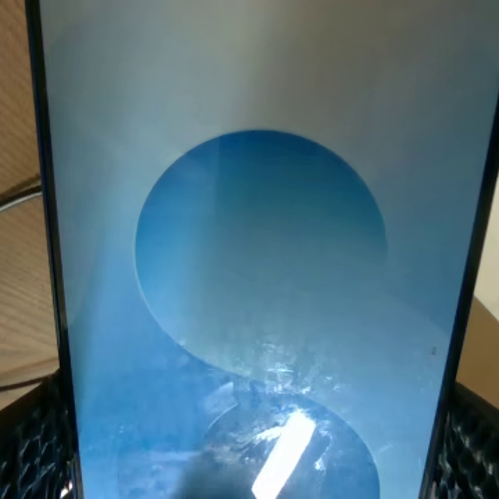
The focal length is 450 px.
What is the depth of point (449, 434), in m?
0.090
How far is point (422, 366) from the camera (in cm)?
8.4
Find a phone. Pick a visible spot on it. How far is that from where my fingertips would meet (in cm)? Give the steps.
Where the fingertips would meet: pixel (251, 409), depth ≈ 9.5 cm
Phone: pixel (272, 130), depth ≈ 7.2 cm
Forward = object depth - fingertip depth = 7.2 - 9.5 = -2.3 cm
Right of the fingertips ≈ 0.4 cm
Down from the fingertips ≈ -5.3 cm
Distance = √(forward² + right² + down²) = √((-2.3)² + 0.4² + (-5.3)²) = 5.8 cm
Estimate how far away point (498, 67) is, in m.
0.069
